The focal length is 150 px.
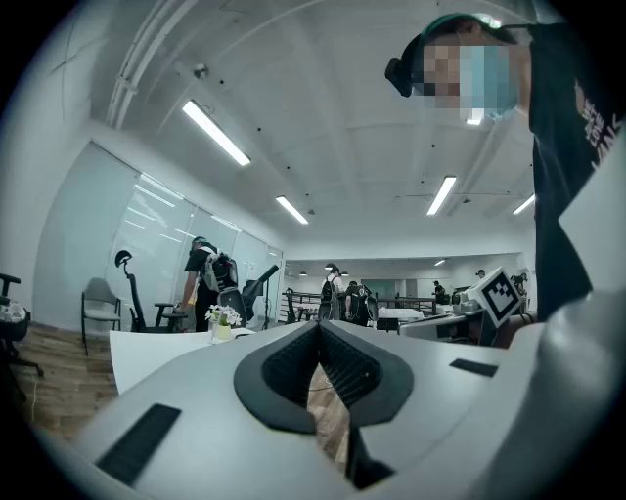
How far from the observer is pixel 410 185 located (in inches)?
123.33

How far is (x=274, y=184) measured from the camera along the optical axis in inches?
135.57

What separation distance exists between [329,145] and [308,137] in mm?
422

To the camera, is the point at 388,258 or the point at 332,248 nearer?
the point at 388,258

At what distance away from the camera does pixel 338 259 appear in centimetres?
441.0

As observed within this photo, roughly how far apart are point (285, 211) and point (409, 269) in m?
5.316

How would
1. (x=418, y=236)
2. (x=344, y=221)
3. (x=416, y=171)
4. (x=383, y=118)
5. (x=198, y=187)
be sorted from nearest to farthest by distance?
(x=383, y=118) < (x=198, y=187) < (x=416, y=171) < (x=418, y=236) < (x=344, y=221)

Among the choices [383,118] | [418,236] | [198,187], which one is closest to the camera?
[383,118]

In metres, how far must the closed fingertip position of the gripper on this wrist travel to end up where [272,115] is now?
3.026

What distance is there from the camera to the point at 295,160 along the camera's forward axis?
291.6 centimetres

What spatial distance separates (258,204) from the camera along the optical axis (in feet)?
12.775

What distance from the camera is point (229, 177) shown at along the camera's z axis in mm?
2932

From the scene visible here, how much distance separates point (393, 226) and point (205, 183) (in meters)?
4.942

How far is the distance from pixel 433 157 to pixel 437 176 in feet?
2.009

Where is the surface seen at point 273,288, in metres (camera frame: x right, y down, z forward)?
(-1.275, 1.238, 4.392)

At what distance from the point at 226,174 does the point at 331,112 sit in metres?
2.518

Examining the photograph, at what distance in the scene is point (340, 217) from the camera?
485.8 centimetres

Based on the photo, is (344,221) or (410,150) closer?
(410,150)

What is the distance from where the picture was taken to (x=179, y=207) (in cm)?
195.3

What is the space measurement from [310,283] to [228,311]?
4.893 metres

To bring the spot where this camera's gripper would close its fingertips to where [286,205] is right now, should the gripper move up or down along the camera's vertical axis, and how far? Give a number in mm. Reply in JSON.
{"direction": "up", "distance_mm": 983}

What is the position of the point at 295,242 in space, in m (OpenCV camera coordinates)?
(-0.651, -0.212, 5.090)

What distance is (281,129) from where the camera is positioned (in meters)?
2.198

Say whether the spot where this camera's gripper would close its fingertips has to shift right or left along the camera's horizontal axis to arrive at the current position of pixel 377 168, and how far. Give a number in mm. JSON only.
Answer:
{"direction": "right", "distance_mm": 1375}

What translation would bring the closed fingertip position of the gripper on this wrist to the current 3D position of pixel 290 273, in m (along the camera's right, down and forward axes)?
(-0.933, 0.899, 5.348)

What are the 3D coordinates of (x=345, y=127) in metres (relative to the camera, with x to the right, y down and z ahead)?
(0.538, -2.104, 2.100)

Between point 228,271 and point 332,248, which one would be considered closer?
point 228,271
